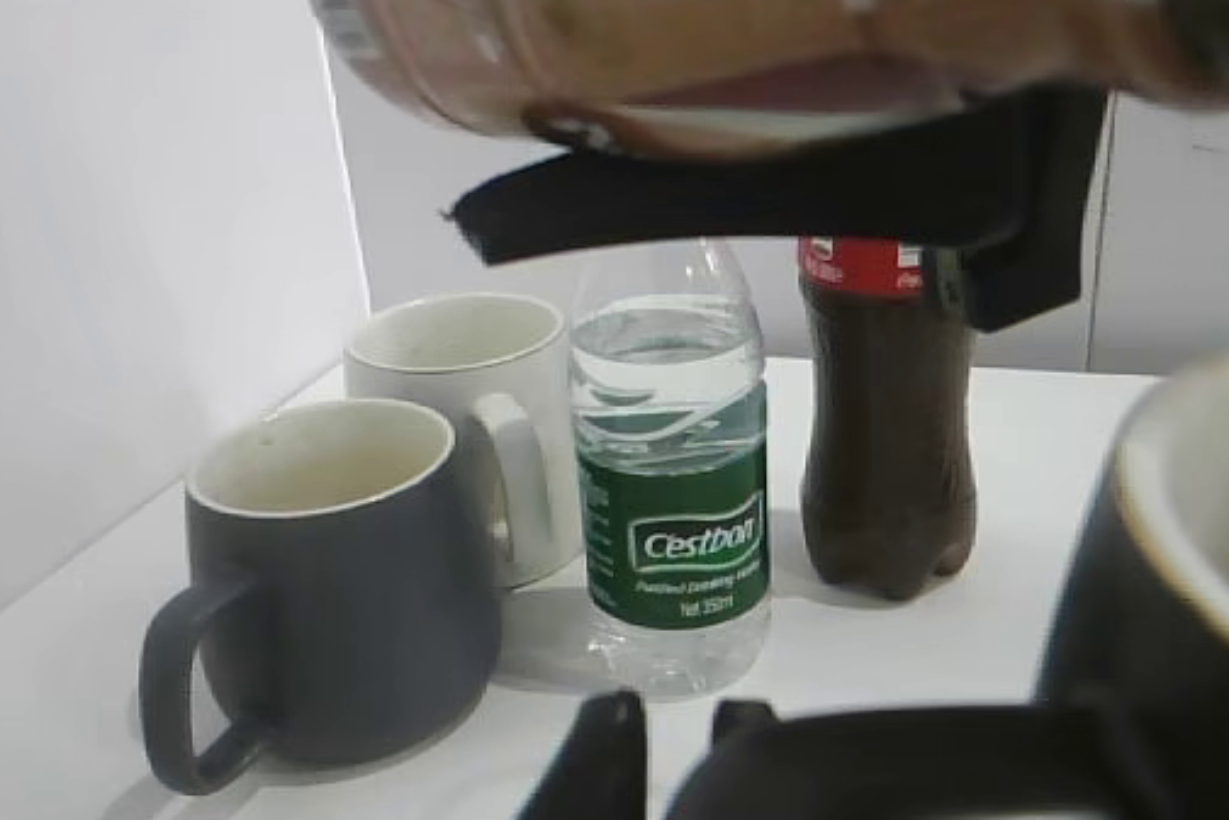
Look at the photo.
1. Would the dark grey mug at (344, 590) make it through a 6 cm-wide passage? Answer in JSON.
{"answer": false}
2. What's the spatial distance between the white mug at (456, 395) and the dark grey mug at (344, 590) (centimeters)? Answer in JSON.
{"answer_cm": 9.7}
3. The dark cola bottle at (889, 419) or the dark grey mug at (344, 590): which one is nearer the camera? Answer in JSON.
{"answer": "dark grey mug"}
